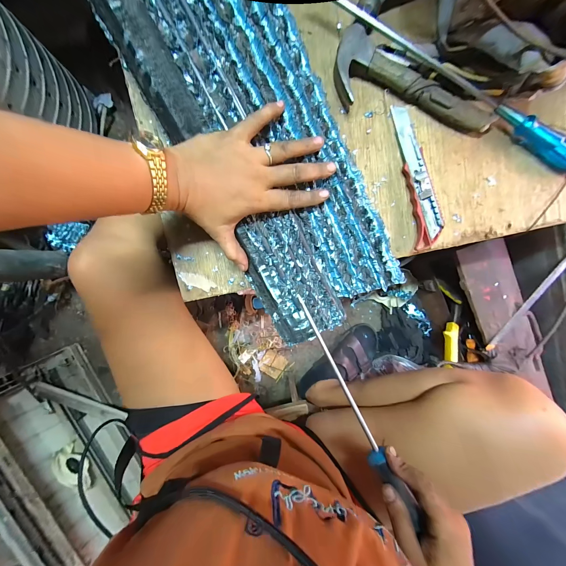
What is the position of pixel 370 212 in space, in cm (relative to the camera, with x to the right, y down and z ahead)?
(10.2, -8.2, 28.3)

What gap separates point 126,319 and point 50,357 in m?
0.455

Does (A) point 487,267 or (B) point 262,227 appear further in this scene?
(A) point 487,267

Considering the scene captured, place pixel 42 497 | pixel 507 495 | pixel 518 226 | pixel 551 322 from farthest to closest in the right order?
pixel 42 497
pixel 551 322
pixel 518 226
pixel 507 495

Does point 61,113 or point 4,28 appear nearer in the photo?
point 4,28

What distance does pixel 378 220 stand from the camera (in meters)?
0.283

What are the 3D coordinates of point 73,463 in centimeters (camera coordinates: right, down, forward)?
(-53.6, 46.1, 62.2)

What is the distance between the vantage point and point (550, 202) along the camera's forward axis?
321 mm

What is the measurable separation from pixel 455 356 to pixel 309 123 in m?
0.530

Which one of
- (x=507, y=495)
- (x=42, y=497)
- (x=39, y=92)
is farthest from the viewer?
(x=42, y=497)

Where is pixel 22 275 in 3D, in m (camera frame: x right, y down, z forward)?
(-0.483, -0.013, 0.450)

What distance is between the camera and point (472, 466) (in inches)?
11.53

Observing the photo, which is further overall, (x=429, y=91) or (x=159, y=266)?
(x=159, y=266)

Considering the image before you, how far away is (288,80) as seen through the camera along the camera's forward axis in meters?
0.249

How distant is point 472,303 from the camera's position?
49.4cm

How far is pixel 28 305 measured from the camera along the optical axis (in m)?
0.621

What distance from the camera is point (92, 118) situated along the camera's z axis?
538 mm

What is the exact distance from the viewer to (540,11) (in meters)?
0.246

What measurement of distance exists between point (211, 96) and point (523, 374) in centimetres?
73.4

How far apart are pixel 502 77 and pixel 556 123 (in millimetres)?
95

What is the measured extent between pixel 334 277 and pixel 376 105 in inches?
8.51

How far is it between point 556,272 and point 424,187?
1.357 feet

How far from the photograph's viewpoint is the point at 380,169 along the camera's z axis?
1.012ft
